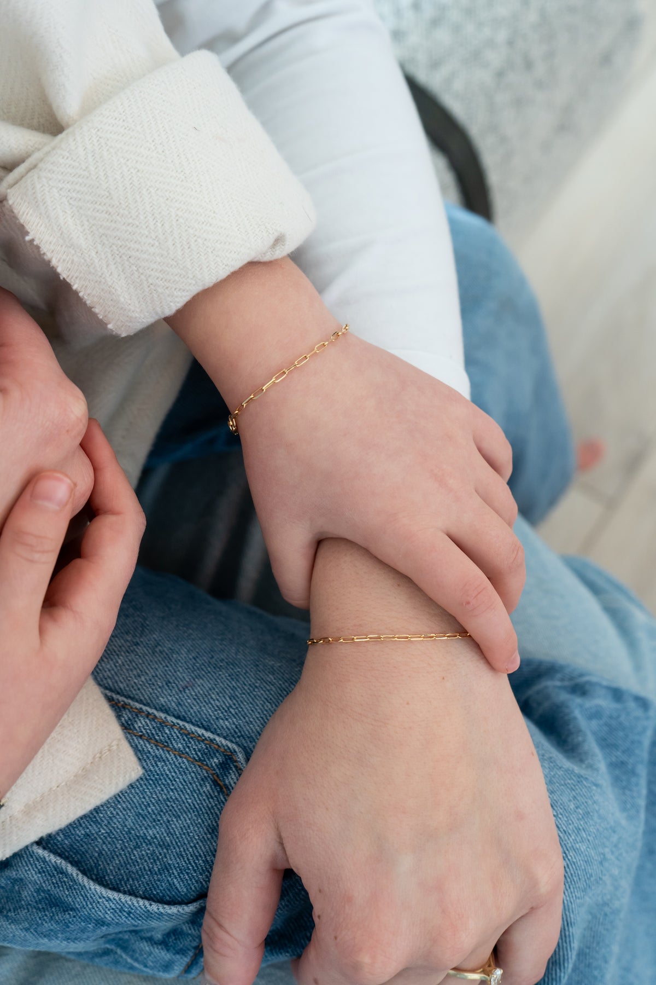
**Please, the length of the gold jewelry at (390, 636) (centimeters)?**
around 5.2 cm

**Distance of the gold jewelry at (390, 636) from the lens (centimeters)?**
around 30.3 cm

